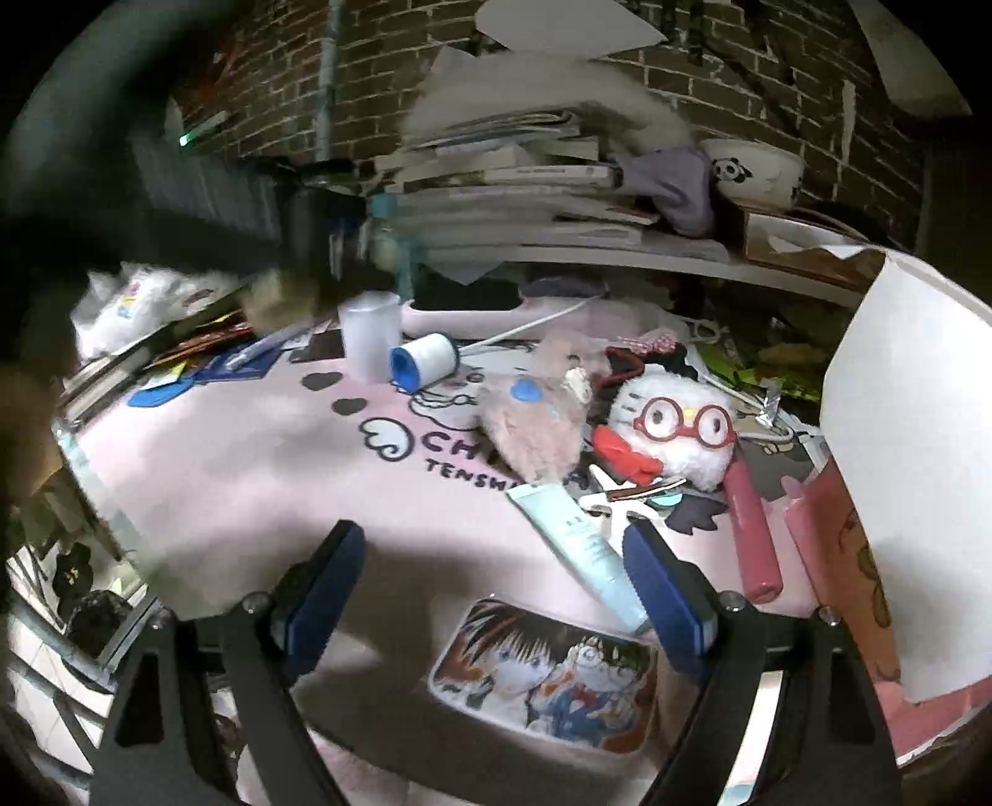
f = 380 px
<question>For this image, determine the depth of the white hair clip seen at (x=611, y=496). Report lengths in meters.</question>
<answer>The camera is 0.155 meters from the white hair clip seen at (x=611, y=496).</answer>
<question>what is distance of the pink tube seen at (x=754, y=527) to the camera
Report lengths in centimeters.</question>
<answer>I'd estimate 13.4 centimeters.</answer>
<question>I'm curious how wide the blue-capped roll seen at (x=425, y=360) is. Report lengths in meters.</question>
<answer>Approximately 0.029 meters.</answer>
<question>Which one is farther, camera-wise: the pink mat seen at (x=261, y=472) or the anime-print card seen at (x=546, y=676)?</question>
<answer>I'd go with the pink mat.</answer>
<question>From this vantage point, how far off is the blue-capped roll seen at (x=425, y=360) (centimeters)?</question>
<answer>It's 22.0 centimeters away.</answer>
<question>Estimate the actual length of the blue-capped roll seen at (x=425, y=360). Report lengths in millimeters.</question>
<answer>It measures roughly 47 millimeters.</answer>
